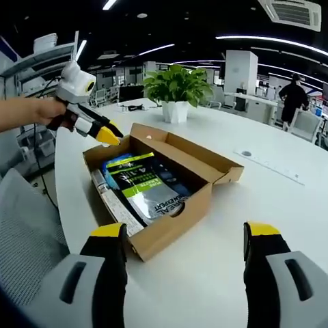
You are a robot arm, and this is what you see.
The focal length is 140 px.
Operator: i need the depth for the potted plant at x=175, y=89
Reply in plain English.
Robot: From where the picture was taken, the potted plant at x=175, y=89 is about 644 mm away.
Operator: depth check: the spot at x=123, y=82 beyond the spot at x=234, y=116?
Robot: yes
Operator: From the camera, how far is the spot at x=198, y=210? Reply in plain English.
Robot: The estimated depth of the spot at x=198, y=210 from the camera is 234 mm.
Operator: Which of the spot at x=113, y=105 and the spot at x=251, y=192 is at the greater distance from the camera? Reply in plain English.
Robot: In terms of distance to the camera, between the spot at x=113, y=105 and the spot at x=251, y=192 the larger belongs to the spot at x=113, y=105.
